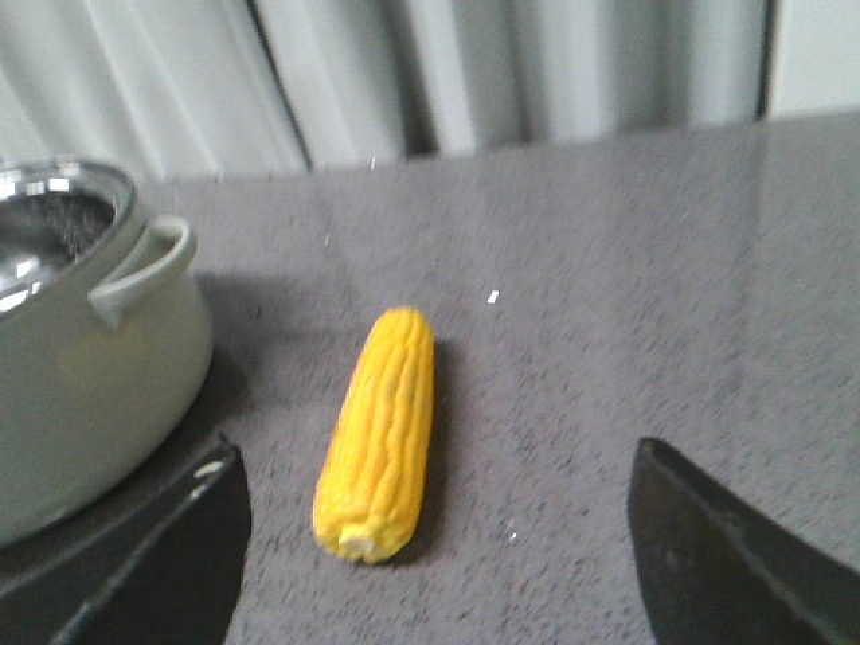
| the pot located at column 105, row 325 observed depth | 33.5 cm |
| measured fingertip distance to the yellow corn | 18.6 cm |
| the pot side-to-side offset from the fingertips | left: 16.4 cm |
